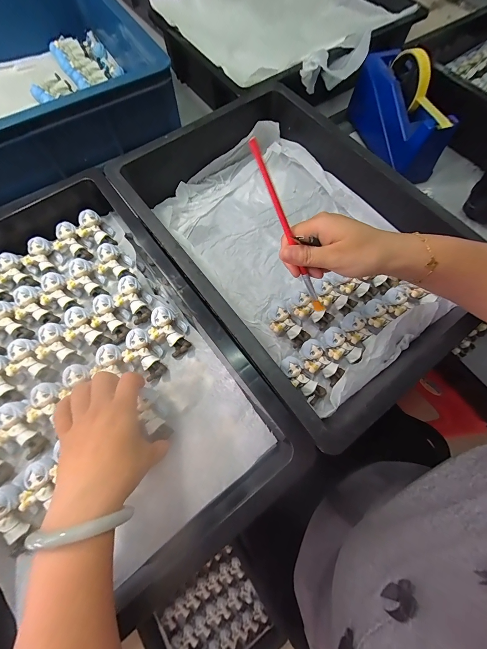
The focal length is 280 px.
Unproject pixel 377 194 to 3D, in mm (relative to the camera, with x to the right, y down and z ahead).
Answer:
(190, -184, 389)

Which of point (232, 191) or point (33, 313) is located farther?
point (232, 191)

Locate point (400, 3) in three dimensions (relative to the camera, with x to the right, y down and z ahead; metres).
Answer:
(0.301, -0.617, 0.519)

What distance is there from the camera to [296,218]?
0.447m

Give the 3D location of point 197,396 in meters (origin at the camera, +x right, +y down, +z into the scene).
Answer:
(-0.054, 0.084, 0.327)

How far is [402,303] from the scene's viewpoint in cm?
37.1

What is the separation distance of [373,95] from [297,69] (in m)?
0.138

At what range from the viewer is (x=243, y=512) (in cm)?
23.3

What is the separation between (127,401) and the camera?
0.261 meters

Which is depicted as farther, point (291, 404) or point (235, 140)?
point (235, 140)

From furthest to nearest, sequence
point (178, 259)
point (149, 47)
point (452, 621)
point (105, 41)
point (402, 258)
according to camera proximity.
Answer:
point (105, 41) → point (149, 47) → point (178, 259) → point (402, 258) → point (452, 621)

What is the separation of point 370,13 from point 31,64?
725 mm

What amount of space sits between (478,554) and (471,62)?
810mm

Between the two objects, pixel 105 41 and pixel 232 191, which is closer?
pixel 232 191

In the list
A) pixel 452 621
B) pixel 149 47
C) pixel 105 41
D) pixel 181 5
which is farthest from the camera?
pixel 105 41

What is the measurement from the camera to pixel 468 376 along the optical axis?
0.561 m

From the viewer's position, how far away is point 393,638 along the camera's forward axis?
0.579 feet

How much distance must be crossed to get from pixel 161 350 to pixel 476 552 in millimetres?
325

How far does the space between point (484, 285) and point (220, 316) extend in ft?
0.798

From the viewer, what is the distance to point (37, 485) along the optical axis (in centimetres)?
27.2

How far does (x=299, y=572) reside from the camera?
378 mm

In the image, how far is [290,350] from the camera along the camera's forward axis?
1.199ft

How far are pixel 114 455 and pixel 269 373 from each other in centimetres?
15.2
